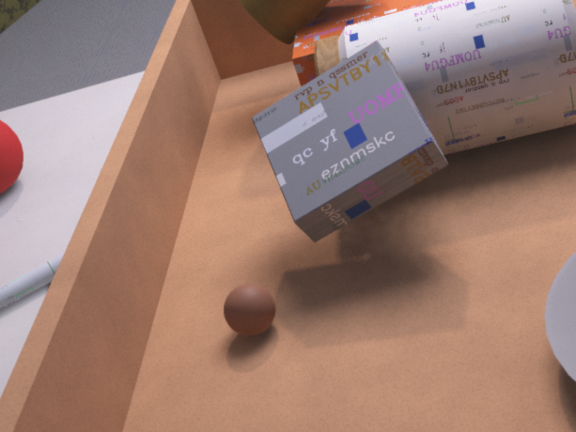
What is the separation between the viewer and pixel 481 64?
0.536 m

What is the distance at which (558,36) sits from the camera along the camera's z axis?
0.528 metres

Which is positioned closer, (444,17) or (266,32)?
(444,17)

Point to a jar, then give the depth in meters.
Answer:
(483, 61), 0.536 meters

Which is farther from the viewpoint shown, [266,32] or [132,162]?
[266,32]

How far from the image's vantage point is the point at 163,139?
633mm

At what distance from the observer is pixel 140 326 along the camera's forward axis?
0.526 m

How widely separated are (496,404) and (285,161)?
0.574 ft

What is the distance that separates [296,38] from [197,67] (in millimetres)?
115

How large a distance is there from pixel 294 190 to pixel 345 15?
208mm

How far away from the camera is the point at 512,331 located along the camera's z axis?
1.470ft

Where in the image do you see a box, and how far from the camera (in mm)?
(347, 143), 506 mm

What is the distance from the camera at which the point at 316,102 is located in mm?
527

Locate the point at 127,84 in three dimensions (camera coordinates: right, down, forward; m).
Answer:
(-0.143, -0.117, 0.880)

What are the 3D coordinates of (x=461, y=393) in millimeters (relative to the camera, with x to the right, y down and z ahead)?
(75, 77, 425)

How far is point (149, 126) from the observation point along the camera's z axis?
0.614 m

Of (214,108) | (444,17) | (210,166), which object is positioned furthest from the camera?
(214,108)

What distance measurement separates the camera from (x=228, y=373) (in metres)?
0.487

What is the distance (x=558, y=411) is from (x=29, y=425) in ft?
0.695

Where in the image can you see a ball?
[249,309]
